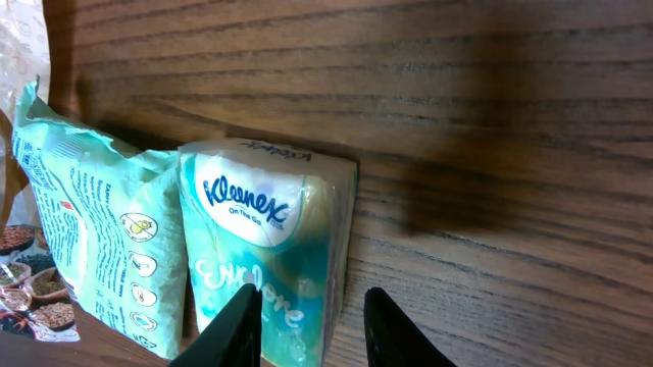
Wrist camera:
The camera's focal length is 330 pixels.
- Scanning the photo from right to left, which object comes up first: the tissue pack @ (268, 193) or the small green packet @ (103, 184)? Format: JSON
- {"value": "the tissue pack"}
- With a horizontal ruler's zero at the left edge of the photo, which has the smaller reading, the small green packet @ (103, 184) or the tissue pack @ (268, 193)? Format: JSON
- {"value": "the small green packet"}
